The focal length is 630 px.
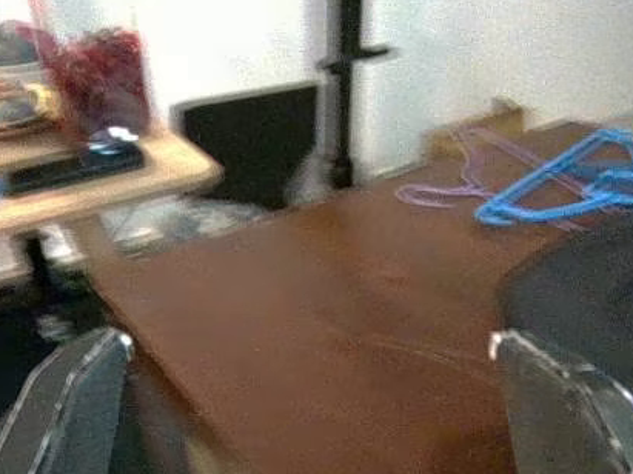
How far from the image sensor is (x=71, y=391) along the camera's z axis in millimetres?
81

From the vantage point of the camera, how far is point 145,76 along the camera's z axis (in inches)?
32.94

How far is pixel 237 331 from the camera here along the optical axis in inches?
17.23

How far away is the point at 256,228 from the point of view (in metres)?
0.584

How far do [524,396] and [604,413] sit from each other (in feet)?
0.072

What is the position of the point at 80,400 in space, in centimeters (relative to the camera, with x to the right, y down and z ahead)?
(-3.2, 2.2, 8.2)

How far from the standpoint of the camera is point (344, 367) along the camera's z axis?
397mm

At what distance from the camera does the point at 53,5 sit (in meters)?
0.746

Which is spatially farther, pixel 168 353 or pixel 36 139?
pixel 36 139

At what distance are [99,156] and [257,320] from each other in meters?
0.425

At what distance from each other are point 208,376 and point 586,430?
1.104 ft

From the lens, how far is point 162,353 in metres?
0.417

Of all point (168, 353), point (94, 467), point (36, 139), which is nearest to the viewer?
point (94, 467)

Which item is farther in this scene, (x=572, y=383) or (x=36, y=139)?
(x=36, y=139)

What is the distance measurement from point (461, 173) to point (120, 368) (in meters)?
0.605

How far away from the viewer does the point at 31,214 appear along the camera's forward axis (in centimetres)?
65.2

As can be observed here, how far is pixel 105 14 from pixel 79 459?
31.52 inches

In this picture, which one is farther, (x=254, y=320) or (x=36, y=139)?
(x=36, y=139)

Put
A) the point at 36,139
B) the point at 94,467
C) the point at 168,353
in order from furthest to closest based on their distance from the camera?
the point at 36,139, the point at 168,353, the point at 94,467

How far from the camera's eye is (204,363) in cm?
40.6

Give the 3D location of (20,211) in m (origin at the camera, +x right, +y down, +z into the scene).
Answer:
(-0.317, -0.028, 0.653)

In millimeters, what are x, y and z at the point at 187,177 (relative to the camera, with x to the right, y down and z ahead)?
(-158, -72, 762)
